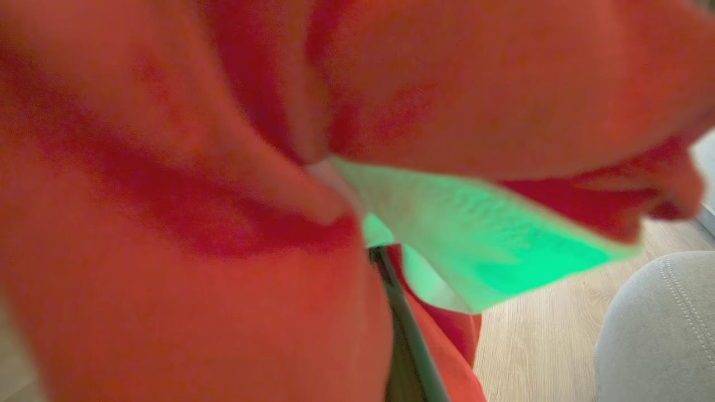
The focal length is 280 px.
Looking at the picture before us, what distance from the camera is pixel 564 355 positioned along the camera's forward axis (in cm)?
59.6

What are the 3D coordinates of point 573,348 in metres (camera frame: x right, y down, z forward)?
(0.492, 0.335, 0.610)

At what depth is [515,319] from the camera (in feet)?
2.300

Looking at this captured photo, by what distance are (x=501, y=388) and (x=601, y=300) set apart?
1.334ft

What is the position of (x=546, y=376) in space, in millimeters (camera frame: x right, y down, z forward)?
(397, 367, 562)

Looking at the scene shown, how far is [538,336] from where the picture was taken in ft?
2.128

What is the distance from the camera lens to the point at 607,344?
15.81 inches

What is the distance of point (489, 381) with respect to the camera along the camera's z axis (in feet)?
1.851

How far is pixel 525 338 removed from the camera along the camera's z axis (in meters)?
0.648

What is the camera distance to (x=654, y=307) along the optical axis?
321 millimetres

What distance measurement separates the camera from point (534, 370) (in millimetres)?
577

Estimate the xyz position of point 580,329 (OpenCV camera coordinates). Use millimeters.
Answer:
(540, 311, 648)

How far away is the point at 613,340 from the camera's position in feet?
1.269
